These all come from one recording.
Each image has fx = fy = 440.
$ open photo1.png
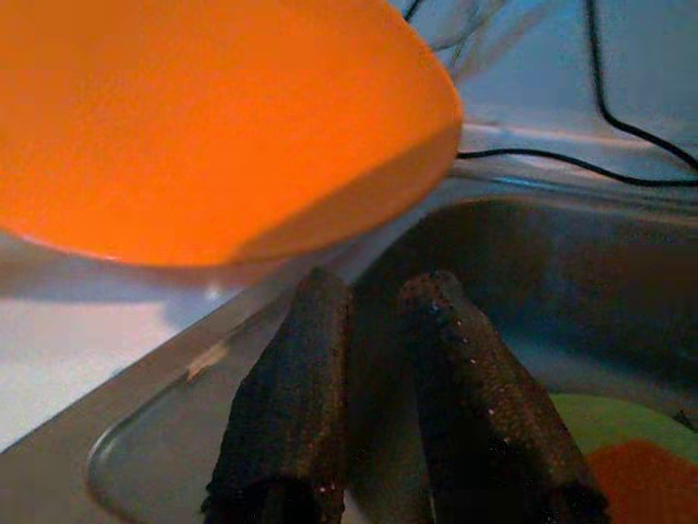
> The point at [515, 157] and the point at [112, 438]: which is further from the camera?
the point at [515, 157]
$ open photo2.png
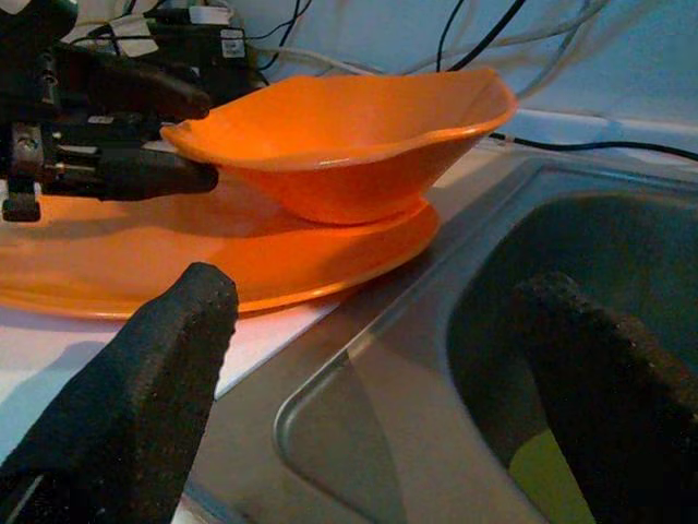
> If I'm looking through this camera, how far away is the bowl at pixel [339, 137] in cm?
33.8 cm
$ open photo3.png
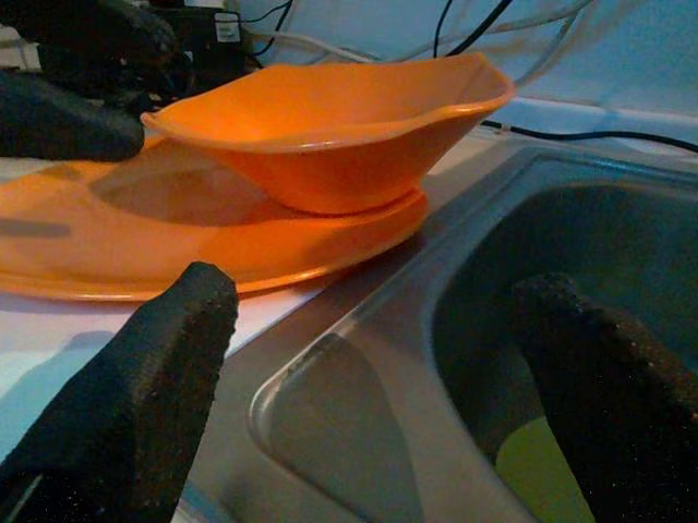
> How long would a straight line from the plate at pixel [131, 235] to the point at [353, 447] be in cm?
17.9 cm
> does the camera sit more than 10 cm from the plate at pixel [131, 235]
yes
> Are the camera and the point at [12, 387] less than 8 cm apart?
no
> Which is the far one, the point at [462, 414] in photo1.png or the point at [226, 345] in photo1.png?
the point at [226, 345] in photo1.png
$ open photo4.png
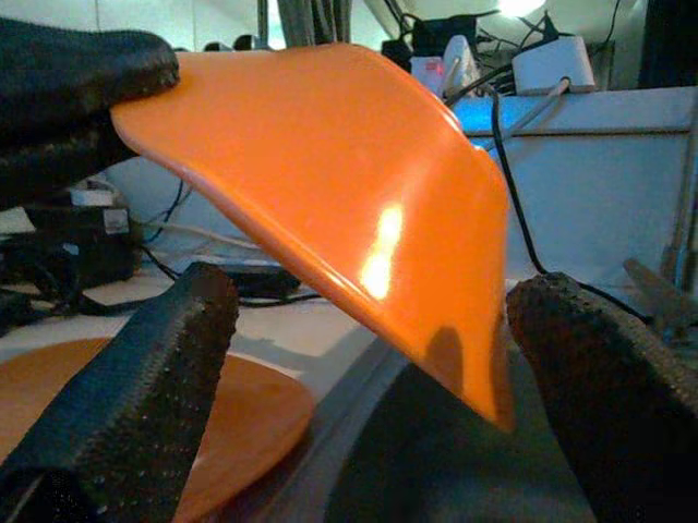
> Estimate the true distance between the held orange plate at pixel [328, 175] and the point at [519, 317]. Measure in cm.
6.1 cm
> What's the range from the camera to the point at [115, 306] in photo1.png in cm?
20.2 cm
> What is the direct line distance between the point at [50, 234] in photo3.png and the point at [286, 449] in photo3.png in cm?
18.8 cm
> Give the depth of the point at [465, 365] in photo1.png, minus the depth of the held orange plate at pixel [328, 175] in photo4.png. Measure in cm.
-5.3 cm
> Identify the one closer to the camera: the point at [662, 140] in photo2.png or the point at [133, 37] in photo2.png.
the point at [662, 140] in photo2.png
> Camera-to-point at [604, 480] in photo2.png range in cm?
7.2 cm
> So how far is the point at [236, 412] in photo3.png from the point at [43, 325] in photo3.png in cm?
10.2 cm
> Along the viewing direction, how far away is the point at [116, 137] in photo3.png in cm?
16.0 cm
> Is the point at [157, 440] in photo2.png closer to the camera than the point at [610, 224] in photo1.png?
yes
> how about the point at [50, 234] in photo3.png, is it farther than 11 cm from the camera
yes
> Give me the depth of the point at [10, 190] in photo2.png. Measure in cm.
19.4 cm
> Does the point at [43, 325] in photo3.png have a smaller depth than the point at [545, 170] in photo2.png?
yes
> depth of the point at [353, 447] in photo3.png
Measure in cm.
12.2 cm
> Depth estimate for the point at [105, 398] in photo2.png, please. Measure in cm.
5.9 cm
